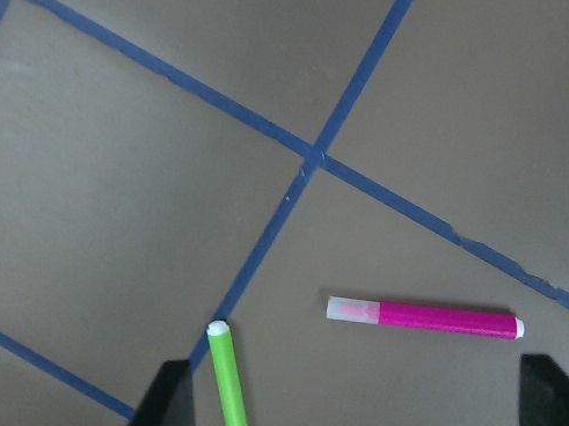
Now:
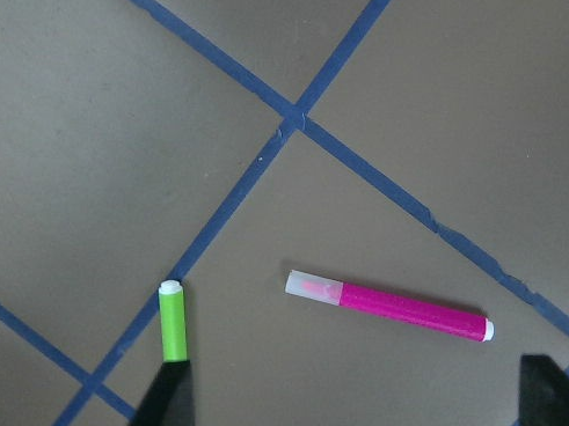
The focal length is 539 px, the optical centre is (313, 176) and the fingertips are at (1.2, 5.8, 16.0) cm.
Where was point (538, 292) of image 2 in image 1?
[559, 287]
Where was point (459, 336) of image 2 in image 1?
[493, 337]
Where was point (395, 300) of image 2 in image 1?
[430, 312]
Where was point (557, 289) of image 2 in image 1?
out of view
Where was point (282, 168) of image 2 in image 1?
[308, 204]
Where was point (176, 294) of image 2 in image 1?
[224, 334]
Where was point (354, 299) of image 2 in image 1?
[391, 316]
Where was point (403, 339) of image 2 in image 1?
[441, 347]
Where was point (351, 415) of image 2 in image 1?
[401, 423]
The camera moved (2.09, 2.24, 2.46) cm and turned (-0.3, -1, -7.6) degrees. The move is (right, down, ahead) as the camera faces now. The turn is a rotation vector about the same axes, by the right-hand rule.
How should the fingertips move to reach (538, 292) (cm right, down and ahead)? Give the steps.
Match in image 1: (559, 287)
Lens distortion: small
Corrected for the turn = (559, 287) rotated by (0.3, 1, 7.6) degrees = (553, 317)
Shift in y = 317 − 292 = 25 px
Pixels from centre = 317 − 176 = 141 px
Depth = (focal length × move down − pixels from centre × move ahead) ÷ shift = (539 × 2.24 − 141 × 2.46) ÷ 25 = (1207.36 − 346.86) ÷ 25 = 860.5 ÷ 25 = 34.4 cm
Right of the camera = (x − centre x) × depth ÷ focal length = (538 − 313) × 34.4 ÷ 539 = 14.4 cm
Down from the camera = (y − centre y) × depth ÷ focal length = (292 − 176) × 34.4 ÷ 539 = 7.4 cm
Offset = (right, down, depth) − fingertips = (14.4, 7.4, 34.4) − (1.2, 5.8, 16.0) = (13.2, 1.6, 18.4) cm
Between the fingers? no
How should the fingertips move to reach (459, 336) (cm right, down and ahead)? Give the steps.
Match in image 1: (493, 337)
Lens distortion: small
Corrected for the turn = (493, 337) rotated by (0.3, 1, 7.6) degrees = (480, 358)
Shift in y = 358 − 336 = 22 px
Pixels from centre = 358 − 176 = 182 px
Depth = (focal length × move down − pixels from centre × move ahead) ÷ shift = (539 × 2.24 − 182 × 2.46) ÷ 22 = (1207.36 − 447.72) ÷ 22 = 759.64 ÷ 22 = 34.5 cm
Right of the camera = (x − centre x) × depth ÷ focal length = (459 − 313) × 34.5 ÷ 539 = 9.3 cm
Down from the camera = (y − centre y) × depth ÷ focal length = (336 − 176) × 34.5 ÷ 539 = 10.2 cm
Offset = (right, down, depth) − fingertips = (9.3, 10.2, 34.5) − (1.2, 5.8, 16.0) = (8.1, 4.4, 18.5) cm
Between the fingers? no
